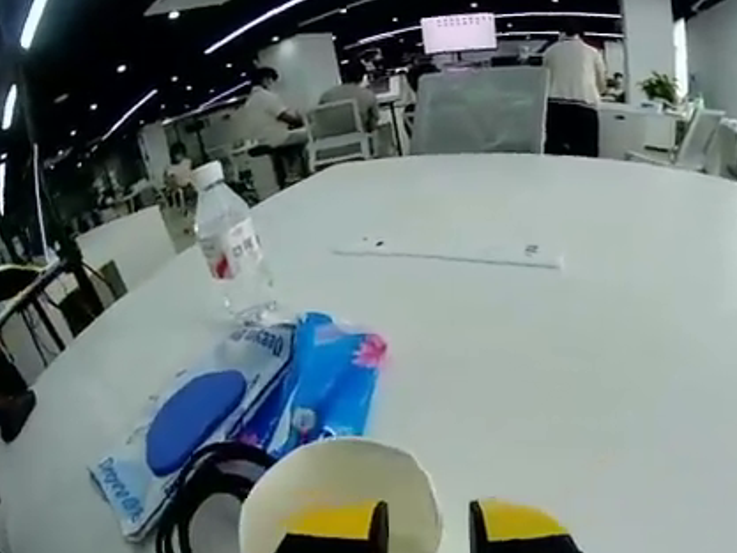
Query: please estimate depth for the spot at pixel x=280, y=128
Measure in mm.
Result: Roughly 3481 millimeters from the viewpoint.
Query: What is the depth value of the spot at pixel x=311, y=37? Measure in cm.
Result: Close to 501.9 centimeters.
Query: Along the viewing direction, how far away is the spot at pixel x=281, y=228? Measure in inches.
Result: Around 27.3 inches.
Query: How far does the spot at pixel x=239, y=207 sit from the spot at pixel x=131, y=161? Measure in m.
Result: Approximately 6.245 meters.
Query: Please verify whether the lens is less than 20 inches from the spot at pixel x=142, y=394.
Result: yes
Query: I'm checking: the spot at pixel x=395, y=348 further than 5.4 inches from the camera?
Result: yes
